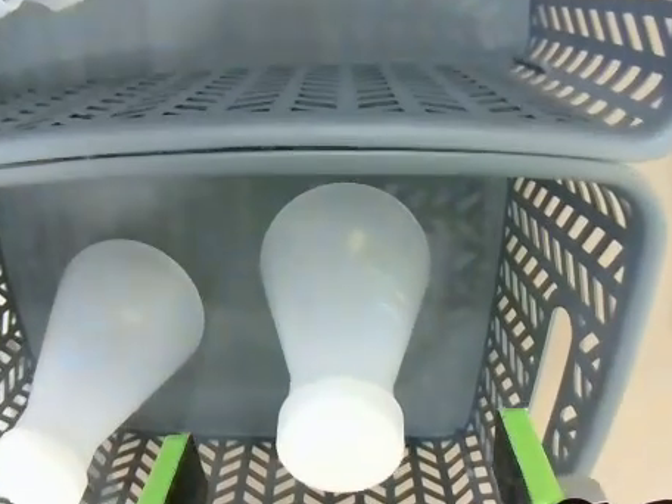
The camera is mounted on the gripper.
distance between the surface at (276, 459) and the surface at (604, 280): 23.1 centimetres
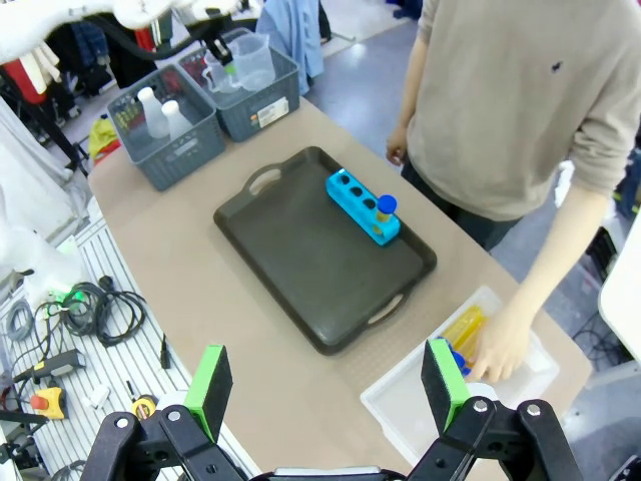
distance between the surface at (159, 90) and the surface at (90, 343): 71.5 centimetres
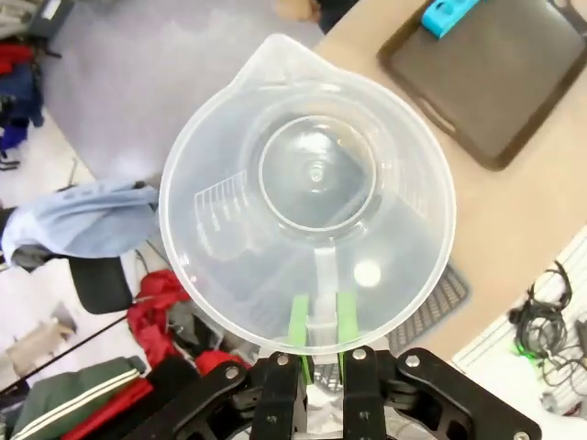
distance between the surface at (537, 129) and the surface at (113, 338): 254.5 centimetres
